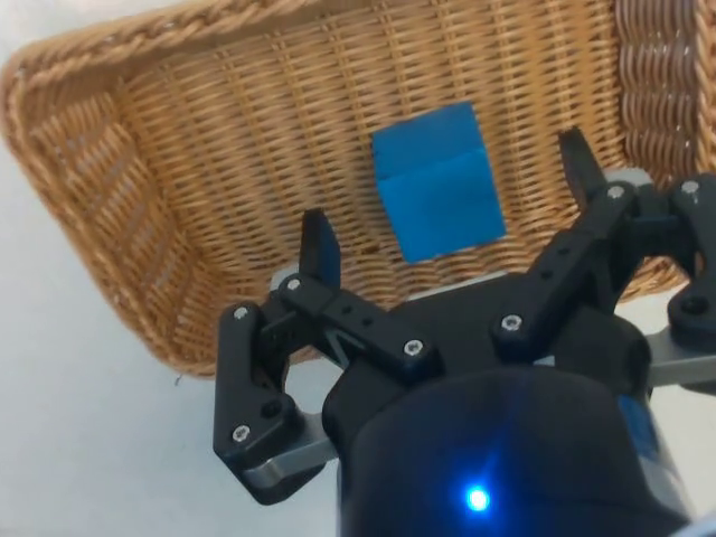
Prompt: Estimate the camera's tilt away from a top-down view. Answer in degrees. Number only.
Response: 34

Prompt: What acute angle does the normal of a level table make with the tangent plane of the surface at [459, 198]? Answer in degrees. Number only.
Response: 87

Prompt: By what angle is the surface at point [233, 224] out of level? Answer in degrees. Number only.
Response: 2

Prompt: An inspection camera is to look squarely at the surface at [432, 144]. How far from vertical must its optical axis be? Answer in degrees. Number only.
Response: 87

